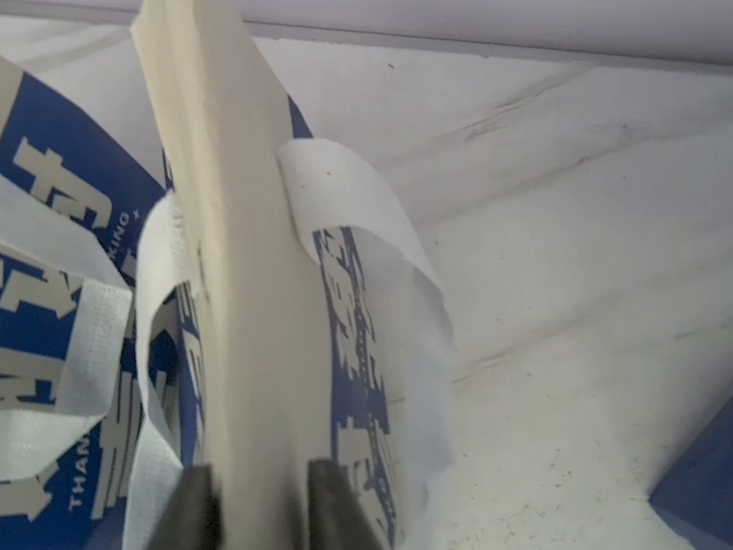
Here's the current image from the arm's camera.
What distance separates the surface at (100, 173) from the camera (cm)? I'd estimate 23.1 centimeters.
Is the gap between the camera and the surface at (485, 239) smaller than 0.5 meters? yes
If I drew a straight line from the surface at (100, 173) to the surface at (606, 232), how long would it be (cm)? Best guess: 32.2 centimeters.
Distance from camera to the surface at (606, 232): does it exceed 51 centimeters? no
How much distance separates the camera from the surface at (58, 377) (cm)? That's 21.3 centimeters.
